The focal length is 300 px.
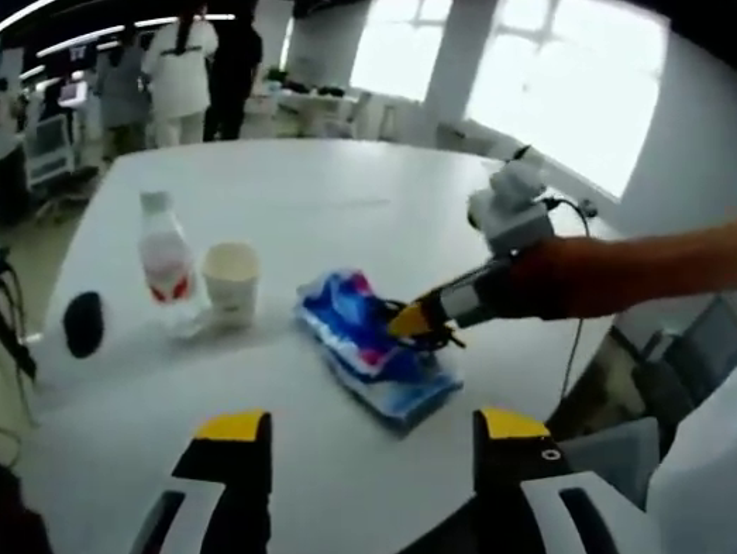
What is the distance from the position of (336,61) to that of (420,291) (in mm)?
5321

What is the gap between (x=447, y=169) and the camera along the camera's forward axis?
1163 millimetres

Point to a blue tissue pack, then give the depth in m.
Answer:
(371,344), 0.331 m

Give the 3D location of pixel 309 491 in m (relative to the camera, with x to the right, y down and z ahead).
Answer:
(-0.053, 0.186, 0.208)

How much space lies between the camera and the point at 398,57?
3.233 metres

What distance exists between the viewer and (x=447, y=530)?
19.7 centimetres

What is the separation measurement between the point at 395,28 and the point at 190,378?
4576 millimetres

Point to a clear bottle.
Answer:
(166,250)

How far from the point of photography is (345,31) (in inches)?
148.73

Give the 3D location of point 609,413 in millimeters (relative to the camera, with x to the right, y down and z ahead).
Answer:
(1492, 837, 1254)

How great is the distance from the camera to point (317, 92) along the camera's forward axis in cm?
316.6

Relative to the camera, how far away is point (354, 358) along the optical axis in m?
0.318

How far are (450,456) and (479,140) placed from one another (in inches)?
114.27

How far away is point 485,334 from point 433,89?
3.414 metres

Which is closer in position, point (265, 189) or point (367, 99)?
point (265, 189)

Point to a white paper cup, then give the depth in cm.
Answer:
[231,281], 27.8 cm

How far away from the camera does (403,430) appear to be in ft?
0.906

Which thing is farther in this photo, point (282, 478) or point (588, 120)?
point (588, 120)

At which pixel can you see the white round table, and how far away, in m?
(336, 200), 0.668 m

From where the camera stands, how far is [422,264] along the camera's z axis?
53.3cm

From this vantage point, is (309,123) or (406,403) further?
(309,123)

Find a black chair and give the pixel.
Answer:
(705, 386)
